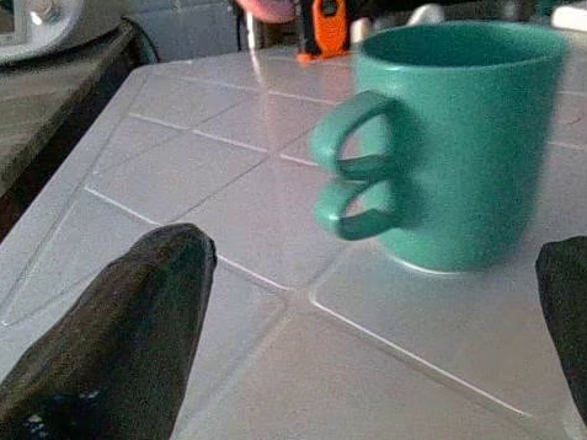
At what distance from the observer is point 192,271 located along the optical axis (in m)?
0.089

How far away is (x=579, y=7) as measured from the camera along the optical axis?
0.568m

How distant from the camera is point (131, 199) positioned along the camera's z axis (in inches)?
12.86

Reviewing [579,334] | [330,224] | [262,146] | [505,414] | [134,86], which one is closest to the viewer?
[579,334]

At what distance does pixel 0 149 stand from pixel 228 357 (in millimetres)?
351

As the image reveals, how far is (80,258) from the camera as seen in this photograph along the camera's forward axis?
10.78 inches

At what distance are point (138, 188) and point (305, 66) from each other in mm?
297

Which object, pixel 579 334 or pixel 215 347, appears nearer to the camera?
pixel 579 334

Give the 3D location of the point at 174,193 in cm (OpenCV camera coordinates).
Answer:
(-7.7, -1.7, 32.7)

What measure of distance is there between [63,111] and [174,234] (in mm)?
512

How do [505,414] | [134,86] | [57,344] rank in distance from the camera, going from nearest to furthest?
1. [57,344]
2. [505,414]
3. [134,86]

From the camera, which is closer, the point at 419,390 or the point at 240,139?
the point at 419,390

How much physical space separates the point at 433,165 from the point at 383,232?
0.115 ft

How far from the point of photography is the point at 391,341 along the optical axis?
190 mm

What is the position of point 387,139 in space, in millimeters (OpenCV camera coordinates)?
(35, -30, 185)

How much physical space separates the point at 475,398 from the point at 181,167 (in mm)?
262

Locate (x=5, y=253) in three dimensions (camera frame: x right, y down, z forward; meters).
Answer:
(-0.162, 0.019, 0.290)

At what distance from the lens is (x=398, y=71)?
171mm

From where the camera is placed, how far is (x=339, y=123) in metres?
0.170

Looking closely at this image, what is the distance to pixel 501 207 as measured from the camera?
191 mm

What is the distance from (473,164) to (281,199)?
14.2 cm

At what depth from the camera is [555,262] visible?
0.093m

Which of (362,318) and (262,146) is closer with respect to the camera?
(362,318)
